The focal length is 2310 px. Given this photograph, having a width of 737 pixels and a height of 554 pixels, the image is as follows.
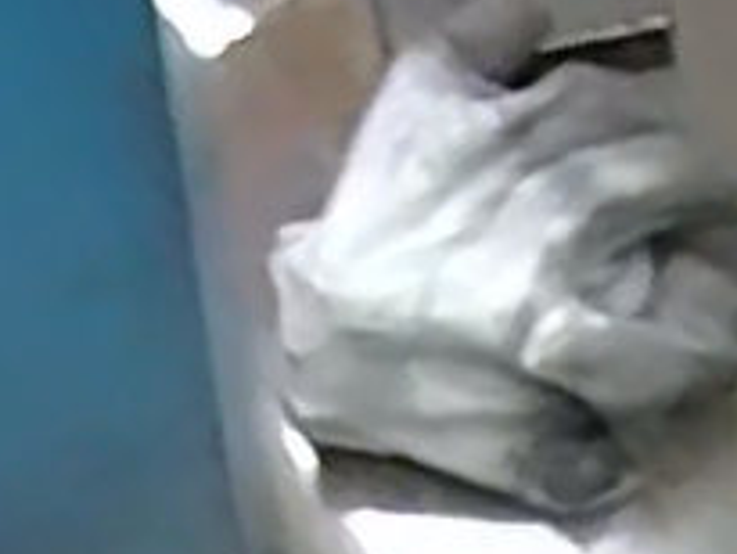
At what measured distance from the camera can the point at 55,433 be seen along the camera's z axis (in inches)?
52.78

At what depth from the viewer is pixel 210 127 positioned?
50.8 cm

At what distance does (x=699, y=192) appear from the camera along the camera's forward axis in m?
0.44

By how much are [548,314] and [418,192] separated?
35mm

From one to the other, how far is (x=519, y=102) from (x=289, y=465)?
0.09 metres

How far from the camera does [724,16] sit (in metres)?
0.52

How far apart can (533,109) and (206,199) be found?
0.305ft

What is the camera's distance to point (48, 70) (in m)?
1.45

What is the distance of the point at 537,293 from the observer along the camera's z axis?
1.412ft

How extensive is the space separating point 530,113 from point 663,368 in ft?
0.19

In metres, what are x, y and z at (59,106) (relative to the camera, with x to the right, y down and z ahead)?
(-0.189, -0.105, 1.432)

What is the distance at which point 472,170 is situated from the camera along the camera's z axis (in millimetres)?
443

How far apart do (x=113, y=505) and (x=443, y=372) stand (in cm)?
90.1

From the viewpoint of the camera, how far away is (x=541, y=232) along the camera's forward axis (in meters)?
0.44

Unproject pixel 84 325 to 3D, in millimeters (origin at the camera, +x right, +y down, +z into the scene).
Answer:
(-164, 28, 1351)

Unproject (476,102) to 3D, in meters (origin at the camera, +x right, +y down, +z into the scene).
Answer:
(0.021, -0.034, 0.445)

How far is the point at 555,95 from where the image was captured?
0.45 metres
